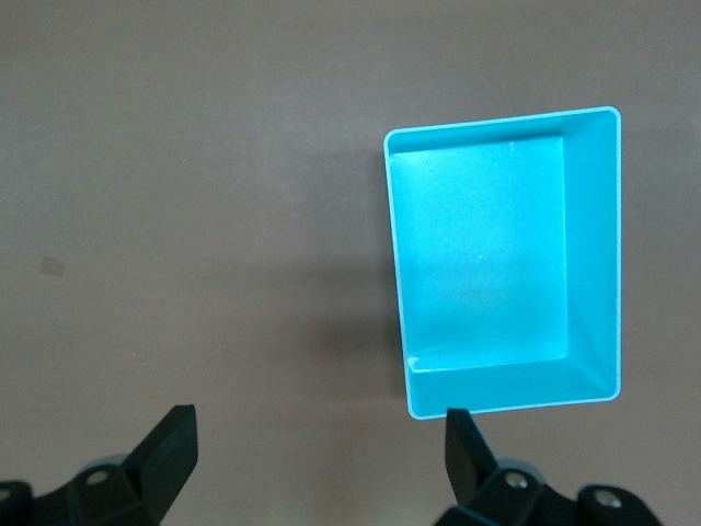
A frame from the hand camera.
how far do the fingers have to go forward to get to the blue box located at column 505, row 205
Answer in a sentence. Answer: The forward offset of the blue box located at column 505, row 205 from the gripper's fingertips along the tool axis is 384 mm.
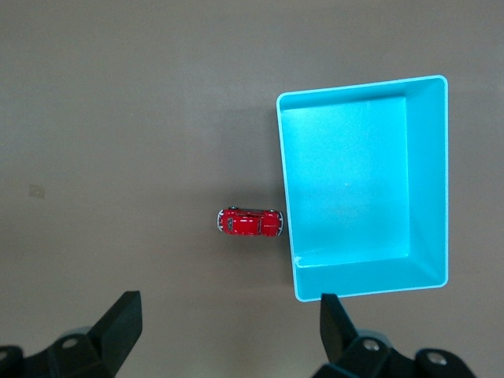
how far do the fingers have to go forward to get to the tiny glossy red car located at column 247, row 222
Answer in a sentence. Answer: The forward offset of the tiny glossy red car located at column 247, row 222 from the gripper's fingertips along the tool axis is 355 mm.
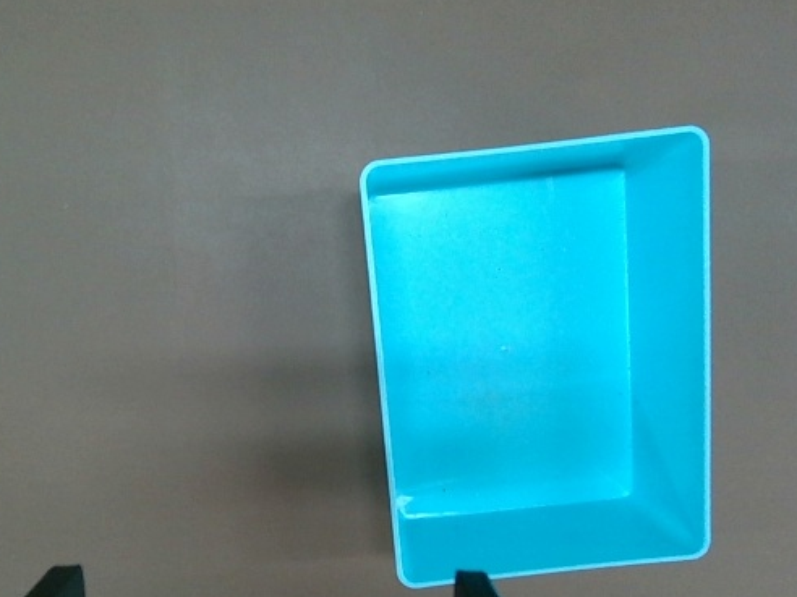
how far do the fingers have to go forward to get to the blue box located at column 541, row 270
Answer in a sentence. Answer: The forward offset of the blue box located at column 541, row 270 from the gripper's fingertips along the tool axis is 386 mm.
